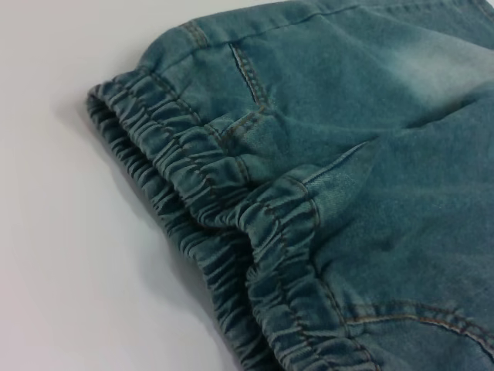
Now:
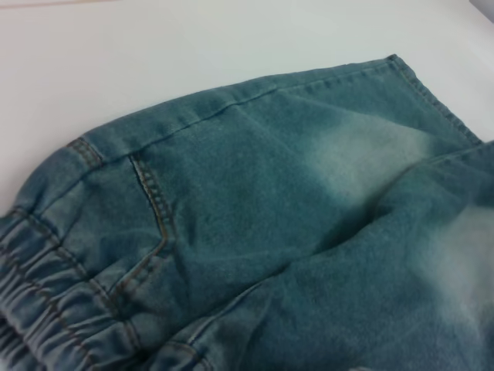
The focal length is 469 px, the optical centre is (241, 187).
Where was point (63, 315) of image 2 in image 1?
[184, 147]
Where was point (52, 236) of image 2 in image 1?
[171, 91]
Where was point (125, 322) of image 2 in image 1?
[235, 157]
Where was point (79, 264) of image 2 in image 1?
[194, 113]
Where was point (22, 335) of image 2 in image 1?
[152, 159]
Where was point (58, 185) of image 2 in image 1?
[172, 54]
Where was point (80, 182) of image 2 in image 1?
[190, 56]
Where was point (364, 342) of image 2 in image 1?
[452, 207]
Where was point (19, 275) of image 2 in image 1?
[147, 115]
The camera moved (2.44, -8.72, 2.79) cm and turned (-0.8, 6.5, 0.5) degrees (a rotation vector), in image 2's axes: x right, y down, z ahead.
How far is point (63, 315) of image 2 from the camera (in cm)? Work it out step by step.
Same point in image 1: (184, 147)
Lens distortion: small
Corrected for the turn = (184, 147) rotated by (0.8, -6.5, -0.5) degrees = (129, 140)
Parallax in y = 140 − 315 = -175 px
Pixels from centre = 140 − 187 = -47 px
Depth = (focal length × move down − pixels from centre × move ahead) / parallax = (469 × (-8.72) − (-47) × 2.79) / (-175) = (-4089.68 − (-131.13)) / (-175) = -3958.55 / (-175) = 22.6 cm
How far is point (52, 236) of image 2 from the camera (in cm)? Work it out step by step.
Same point in image 1: (171, 91)
Lens distortion: small
Corrected for the turn = (171, 91) rotated by (0.8, -6.5, -0.5) degrees = (114, 83)
Parallax in y = 83 − 236 = -153 px
Pixels from centre = 83 − 187 = -104 px
Depth = (focal length × move down − pixels from centre × move ahead) / parallax = (469 × (-8.72) − (-104) × 2.79) / (-153) = (-4089.68 − (-290.16)) / (-153) = -3799.52 / (-153) = 24.8 cm
